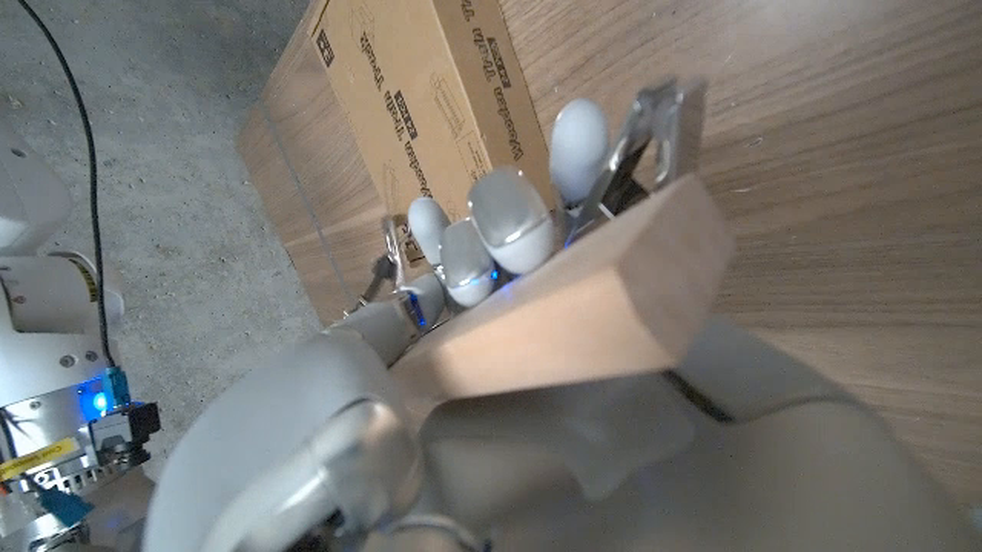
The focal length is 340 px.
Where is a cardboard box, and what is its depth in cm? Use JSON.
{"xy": [418, 54], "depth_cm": 22.5}
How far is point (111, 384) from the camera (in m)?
0.248
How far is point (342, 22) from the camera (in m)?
0.261
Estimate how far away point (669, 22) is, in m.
0.189
